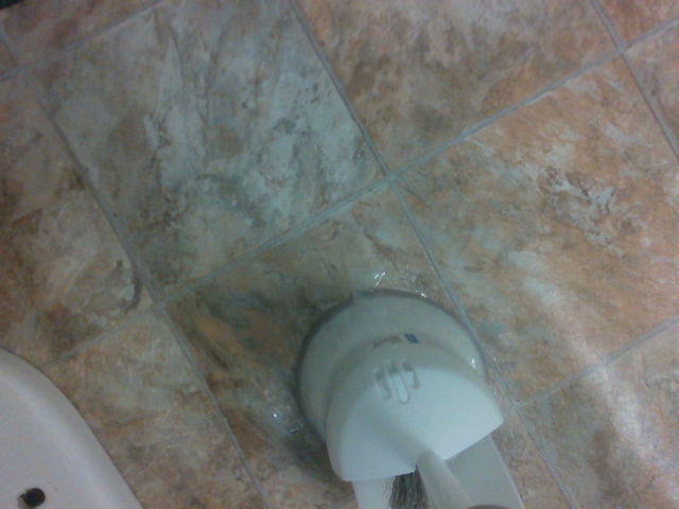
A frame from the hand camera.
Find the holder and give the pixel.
column 394, row 383
